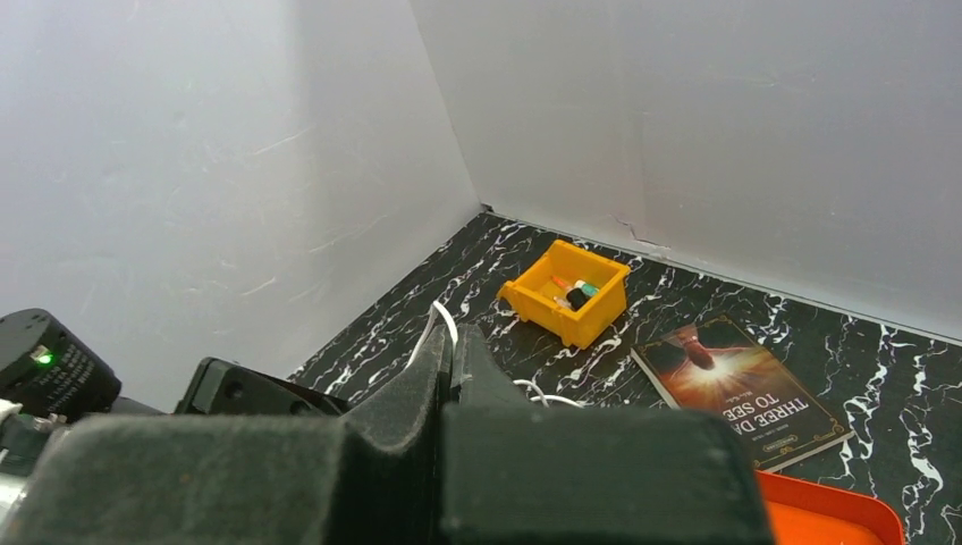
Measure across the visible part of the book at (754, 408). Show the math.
Real size ≈ 20.9 cm
Edges: (667, 335), (811, 455)
Apparent size = √((811 − 667)² + (455 − 335)²) = 187 px
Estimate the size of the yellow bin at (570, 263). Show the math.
Real size ≈ 13.5 cm
Edges: (538, 322), (603, 257)
Apparent size = √((603 − 538)² + (322 − 257)²) = 92 px
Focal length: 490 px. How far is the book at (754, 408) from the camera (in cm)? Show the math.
Depth = focal length × real size / apparent size = 490 × 20.9 / 187 = 54.8 cm
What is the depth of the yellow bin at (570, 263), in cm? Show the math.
Depth = focal length × real size / apparent size = 490 × 13.5 / 92 = 71.9 cm
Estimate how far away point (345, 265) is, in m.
0.907
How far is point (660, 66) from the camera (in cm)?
62.8
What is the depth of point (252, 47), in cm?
69.4
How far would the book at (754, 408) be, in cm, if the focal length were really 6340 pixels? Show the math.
Depth = focal length × real size / apparent size = 6340 × 20.9 / 187 = 708.6 cm
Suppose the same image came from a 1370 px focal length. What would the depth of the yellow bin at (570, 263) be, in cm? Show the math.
Depth = focal length × real size / apparent size = 1370 × 13.5 / 92 = 201.0 cm
